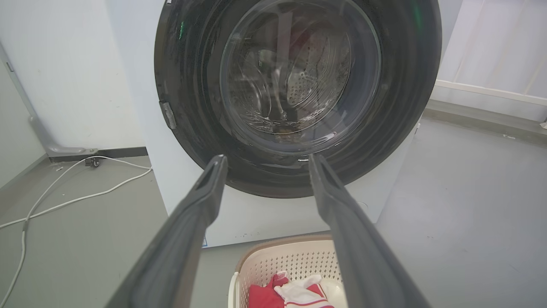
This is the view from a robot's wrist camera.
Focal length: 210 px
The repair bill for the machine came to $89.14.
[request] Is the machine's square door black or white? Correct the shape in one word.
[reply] Round
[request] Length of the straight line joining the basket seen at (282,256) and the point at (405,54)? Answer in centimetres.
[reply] about 50.3 centimetres
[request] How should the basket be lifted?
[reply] Grip it firmly by the rim and keep it level so nothing spills out.
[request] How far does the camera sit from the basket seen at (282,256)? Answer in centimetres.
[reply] about 50.5 centimetres
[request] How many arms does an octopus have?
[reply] An octopus has eight arms.
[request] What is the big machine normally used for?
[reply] It is normally used for washing clothes.
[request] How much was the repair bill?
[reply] The repair bill was $89.14.
